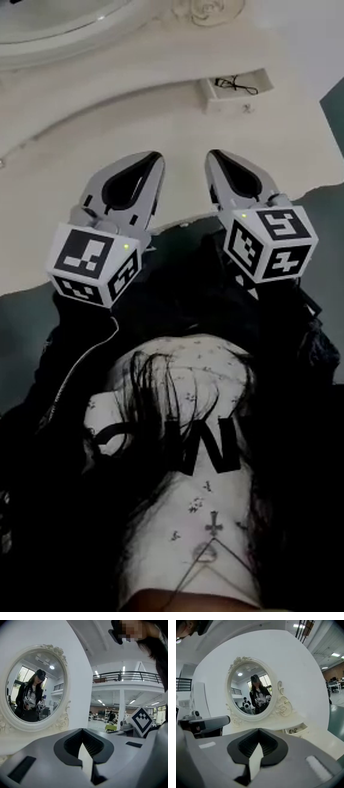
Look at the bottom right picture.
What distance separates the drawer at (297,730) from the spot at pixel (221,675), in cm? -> About 103.4 cm apart.
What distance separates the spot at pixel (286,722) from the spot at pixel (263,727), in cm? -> About 22.9 cm apart.
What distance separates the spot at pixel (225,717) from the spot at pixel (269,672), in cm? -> About 44.6 cm apart.
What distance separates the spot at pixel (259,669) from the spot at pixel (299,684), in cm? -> About 40.1 cm apart.
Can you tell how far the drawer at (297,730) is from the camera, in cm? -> About 28.3 cm from the camera.
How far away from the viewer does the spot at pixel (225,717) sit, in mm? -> Approximately 108 mm.
